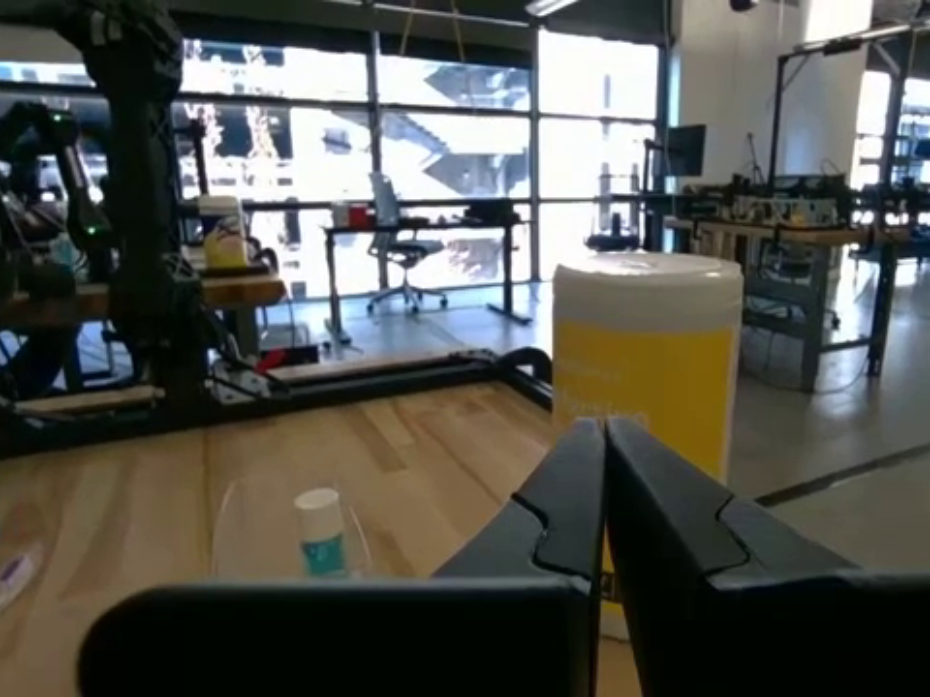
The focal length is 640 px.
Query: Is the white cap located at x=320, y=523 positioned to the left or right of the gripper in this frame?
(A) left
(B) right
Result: A
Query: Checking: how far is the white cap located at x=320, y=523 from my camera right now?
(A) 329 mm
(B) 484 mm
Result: A
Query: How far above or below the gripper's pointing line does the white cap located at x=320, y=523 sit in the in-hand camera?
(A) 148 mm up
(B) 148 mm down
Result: B
